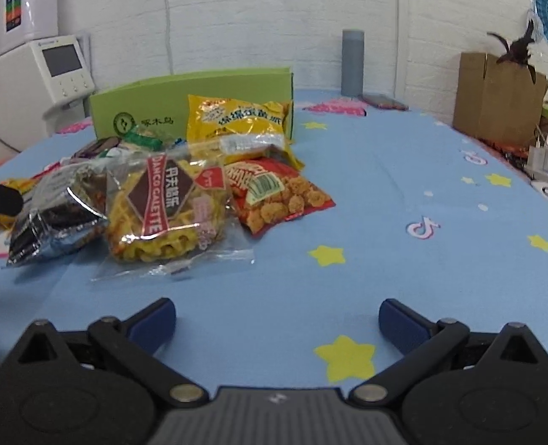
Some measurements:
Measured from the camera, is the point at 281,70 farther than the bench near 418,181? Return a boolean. true
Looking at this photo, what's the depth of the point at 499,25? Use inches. around 26.4 inches
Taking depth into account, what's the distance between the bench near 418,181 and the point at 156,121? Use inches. around 13.0 inches
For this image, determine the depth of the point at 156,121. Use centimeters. around 38.4 centimeters
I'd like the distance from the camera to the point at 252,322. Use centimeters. around 15.6 centimeters
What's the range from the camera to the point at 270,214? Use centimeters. around 22.6 centimeters
